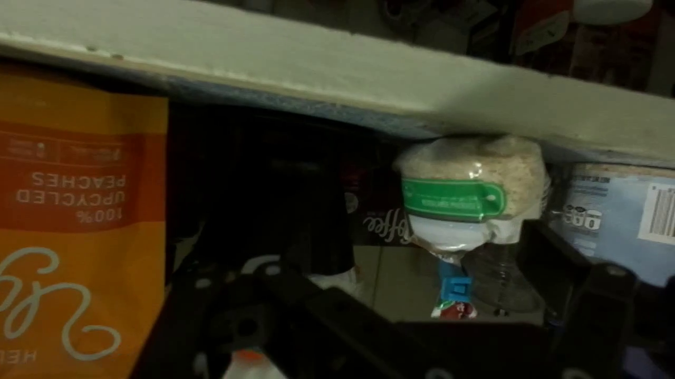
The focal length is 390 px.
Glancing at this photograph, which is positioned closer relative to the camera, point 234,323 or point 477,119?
point 234,323

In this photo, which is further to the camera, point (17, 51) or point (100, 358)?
point (100, 358)

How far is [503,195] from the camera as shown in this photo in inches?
6.68

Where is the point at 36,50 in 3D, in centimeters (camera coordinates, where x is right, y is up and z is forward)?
(-9.2, 4.3, 11.8)

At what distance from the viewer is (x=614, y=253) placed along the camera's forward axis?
0.23m

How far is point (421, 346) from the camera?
0.250ft

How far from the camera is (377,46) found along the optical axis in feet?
0.43

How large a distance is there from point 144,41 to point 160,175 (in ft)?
0.28

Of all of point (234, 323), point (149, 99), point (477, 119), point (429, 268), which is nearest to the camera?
point (234, 323)

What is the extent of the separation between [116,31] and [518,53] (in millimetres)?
342

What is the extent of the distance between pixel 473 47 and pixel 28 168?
42.9cm

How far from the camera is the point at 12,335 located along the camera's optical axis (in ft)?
0.56

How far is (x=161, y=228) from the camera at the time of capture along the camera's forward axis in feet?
0.63

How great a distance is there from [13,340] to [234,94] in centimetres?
14.7

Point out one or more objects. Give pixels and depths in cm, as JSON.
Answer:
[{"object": "dark coffee box", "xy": [380, 226], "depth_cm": 31.3}, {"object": "blue-grey canister", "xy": [622, 216], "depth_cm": 22.6}, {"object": "orange peach bag", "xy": [78, 226], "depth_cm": 16.5}, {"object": "green label", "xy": [454, 200], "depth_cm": 18.5}]

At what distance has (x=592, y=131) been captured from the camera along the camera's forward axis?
6.03 inches

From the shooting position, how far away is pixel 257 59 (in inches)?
4.88

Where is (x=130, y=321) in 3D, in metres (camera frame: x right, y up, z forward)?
(-0.103, -0.064, 0.190)
